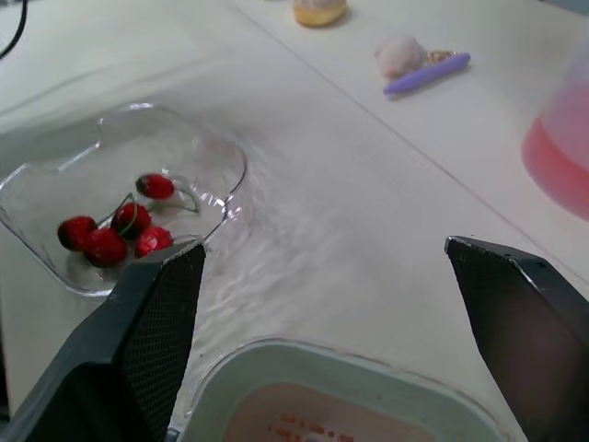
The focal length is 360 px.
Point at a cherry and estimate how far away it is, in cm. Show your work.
Pixel: (75, 229)
Edge pixels: (64, 246), (85, 216)
Apparent size = √((85 - 64)² + (246 - 216)²) = 37 px
Actual size ≈ 2.9 cm
Depth = focal length × actual size / apparent size = 360 × 2.9 / 37 = 28.2 cm
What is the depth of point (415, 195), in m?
0.326
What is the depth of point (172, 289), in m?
0.075
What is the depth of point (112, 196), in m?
0.342
